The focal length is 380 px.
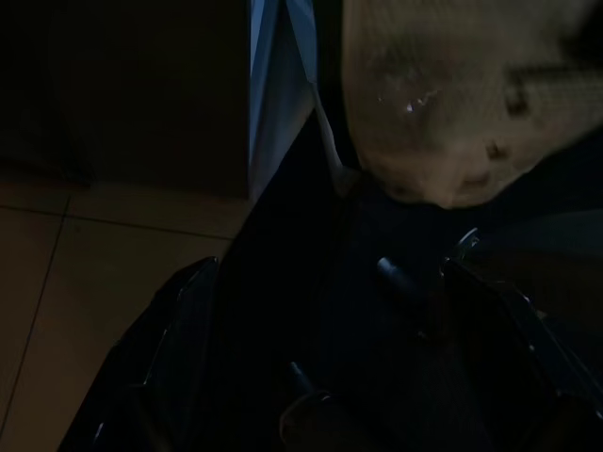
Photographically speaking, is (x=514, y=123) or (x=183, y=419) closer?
(x=183, y=419)

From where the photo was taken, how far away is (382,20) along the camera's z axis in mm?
154

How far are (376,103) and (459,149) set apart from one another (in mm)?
52

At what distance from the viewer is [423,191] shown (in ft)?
0.764

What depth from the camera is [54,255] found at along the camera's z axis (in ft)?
2.185

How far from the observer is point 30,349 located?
24.36 inches

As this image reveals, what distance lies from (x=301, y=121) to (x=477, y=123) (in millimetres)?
642

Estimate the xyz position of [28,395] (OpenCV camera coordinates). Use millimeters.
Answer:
(-450, 269, 603)

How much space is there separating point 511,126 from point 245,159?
16.70 inches

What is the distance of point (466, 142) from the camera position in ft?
0.642

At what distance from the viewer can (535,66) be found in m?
0.154

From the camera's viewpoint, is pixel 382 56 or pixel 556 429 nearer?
pixel 556 429

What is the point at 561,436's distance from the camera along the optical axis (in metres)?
0.065

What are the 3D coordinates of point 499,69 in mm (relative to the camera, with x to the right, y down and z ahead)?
(80, -67, 157)

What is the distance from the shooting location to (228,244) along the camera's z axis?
70.0cm

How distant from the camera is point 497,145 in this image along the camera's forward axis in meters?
0.195

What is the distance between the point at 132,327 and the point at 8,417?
0.731 metres

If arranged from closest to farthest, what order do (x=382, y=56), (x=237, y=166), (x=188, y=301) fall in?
1. (x=188, y=301)
2. (x=382, y=56)
3. (x=237, y=166)

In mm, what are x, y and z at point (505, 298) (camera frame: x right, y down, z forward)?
(43, 15, 82)

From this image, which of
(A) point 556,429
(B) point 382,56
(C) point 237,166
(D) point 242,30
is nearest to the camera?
(A) point 556,429

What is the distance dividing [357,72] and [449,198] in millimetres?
101

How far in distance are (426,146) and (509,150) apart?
1.65 inches

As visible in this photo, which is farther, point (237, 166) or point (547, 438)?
point (237, 166)
